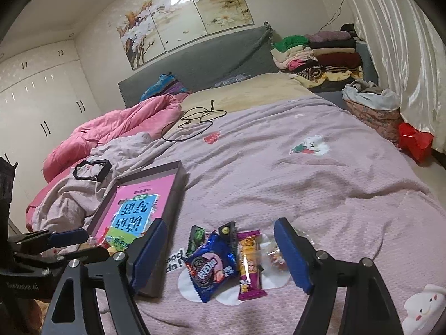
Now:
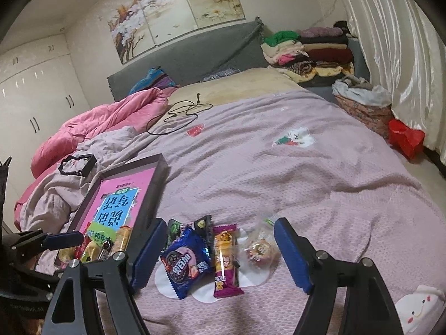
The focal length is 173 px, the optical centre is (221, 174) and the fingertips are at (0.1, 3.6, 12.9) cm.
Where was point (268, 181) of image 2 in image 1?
[289, 188]
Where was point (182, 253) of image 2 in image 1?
[208, 258]
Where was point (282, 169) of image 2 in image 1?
[300, 177]
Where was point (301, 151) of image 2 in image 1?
[318, 159]
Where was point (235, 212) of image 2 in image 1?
[257, 218]
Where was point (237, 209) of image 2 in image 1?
[260, 215]
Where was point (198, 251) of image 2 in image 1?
[224, 256]
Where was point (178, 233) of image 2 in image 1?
[203, 239]
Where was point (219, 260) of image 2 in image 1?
[244, 264]
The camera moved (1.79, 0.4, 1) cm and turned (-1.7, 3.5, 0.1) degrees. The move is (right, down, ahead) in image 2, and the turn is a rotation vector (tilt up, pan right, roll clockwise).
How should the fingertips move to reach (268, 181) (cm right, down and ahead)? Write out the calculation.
Same point in image 1: (289, 188)
Lens distortion: small
Without the rotation = (289, 188) rotated by (1.7, -3.5, -0.1) degrees = (277, 182)
Shift in x = 277 - 268 = 9 px, too small to triangulate
Depth: about 24.5 cm
Right of the camera = (x - centre x) * depth / focal length = (268 - 221) * 24.5 / 173 = 6.7 cm
Down from the camera = (y - centre y) * depth / focal length = (181 - 174) * 24.5 / 173 = 1.0 cm
Offset = (right, down, depth) - fingertips = (6.7, 1.0, 24.5) - (0.1, 3.6, 12.9) = (6.6, -2.6, 11.6) cm
Between the fingers? no
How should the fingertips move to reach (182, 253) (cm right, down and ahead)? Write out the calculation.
Same point in image 1: (208, 258)
Lens distortion: too large to triangulate
Depth: about 18.0 cm
Right of the camera: about -4.5 cm
Down from the camera: about 9.1 cm
Offset = (right, down, depth) - fingertips = (-4.5, 9.1, 18.0) - (0.1, 3.6, 12.9) = (-4.6, 5.5, 5.1) cm
Between the fingers? no
